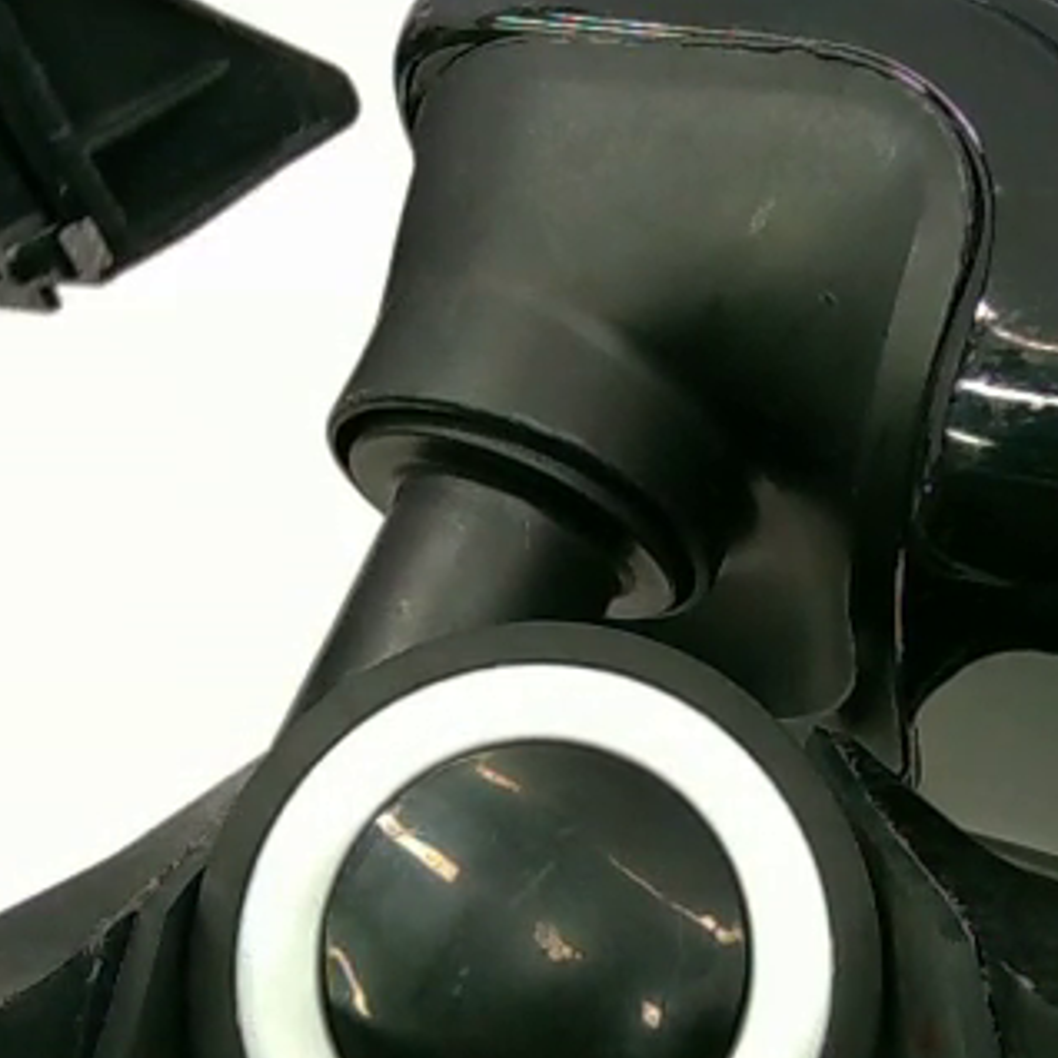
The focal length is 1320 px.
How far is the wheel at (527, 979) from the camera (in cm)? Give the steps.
Real span ~ 5.2 cm
Endpoints: (194, 979), (880, 979)
Span in pixels = 880 - 194 = 686 px
Depth = focal length * real span / span in pixels = 1320 * 5.2 / 686 = 10.0 cm
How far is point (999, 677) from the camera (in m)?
0.138
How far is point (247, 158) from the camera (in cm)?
28.6
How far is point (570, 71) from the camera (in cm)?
14.3
